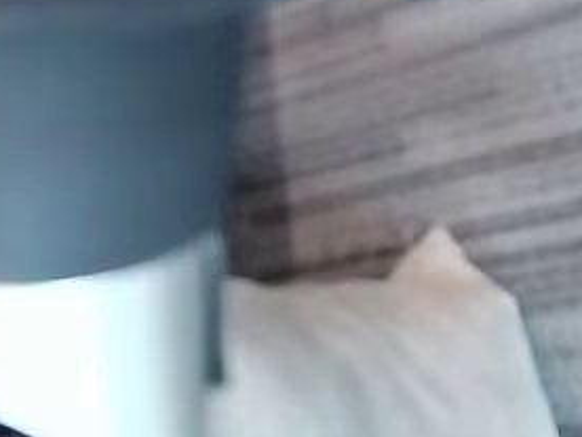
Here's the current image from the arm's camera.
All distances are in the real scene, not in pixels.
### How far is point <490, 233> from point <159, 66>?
0.530 metres

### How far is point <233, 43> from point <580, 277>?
0.521 metres

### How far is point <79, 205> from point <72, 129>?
0.011 metres

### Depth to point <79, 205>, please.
0.072 metres

